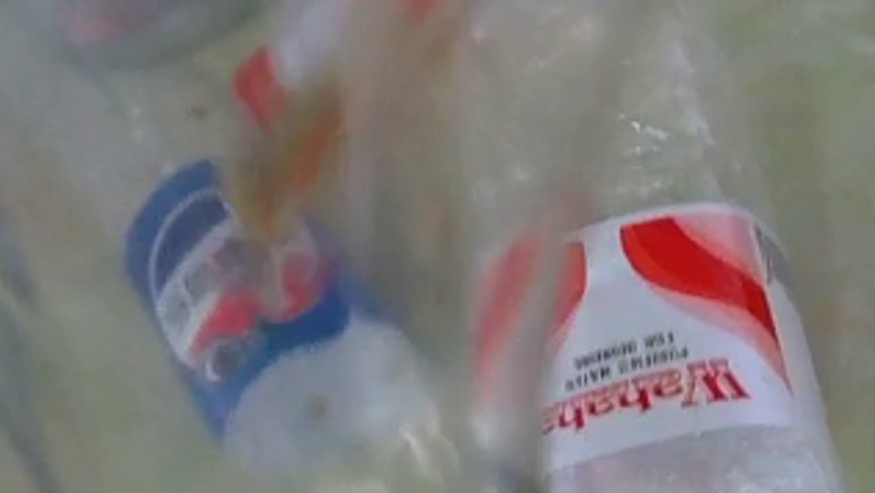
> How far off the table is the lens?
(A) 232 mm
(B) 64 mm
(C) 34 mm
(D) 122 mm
(A) 232 mm
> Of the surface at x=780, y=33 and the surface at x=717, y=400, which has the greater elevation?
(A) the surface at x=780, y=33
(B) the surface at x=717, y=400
(B) the surface at x=717, y=400
